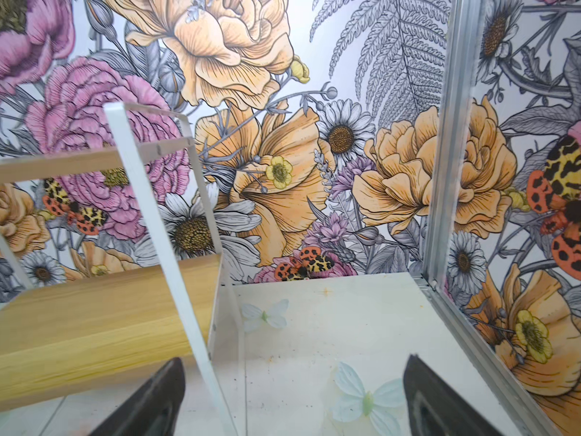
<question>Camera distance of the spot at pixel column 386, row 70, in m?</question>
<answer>around 0.473 metres</answer>
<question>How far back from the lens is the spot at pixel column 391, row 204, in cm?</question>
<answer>around 55.4 centimetres</answer>
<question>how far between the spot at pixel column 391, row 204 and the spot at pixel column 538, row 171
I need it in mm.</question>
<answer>around 252 millimetres</answer>
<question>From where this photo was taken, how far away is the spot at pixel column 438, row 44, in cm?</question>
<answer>around 45.6 centimetres</answer>
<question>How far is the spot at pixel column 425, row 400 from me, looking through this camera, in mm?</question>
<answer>around 74 millimetres</answer>
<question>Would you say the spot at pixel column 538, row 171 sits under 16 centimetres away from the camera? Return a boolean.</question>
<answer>false</answer>
